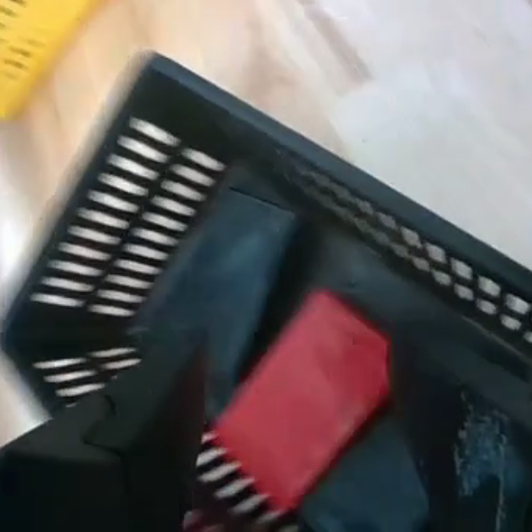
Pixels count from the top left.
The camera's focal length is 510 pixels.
In the gripper's own coordinates, how far up or down is the red block at x=314, y=390 from its approach axis in millimeters? Answer: down 34 mm
What lateral offset separates the red block at x=314, y=390 from the gripper's fingertips in millimeters? Answer: right 7 mm
What is the remaining forward travel for the fingers to reach the red block at x=314, y=390 in millimeters? Answer: 32 mm
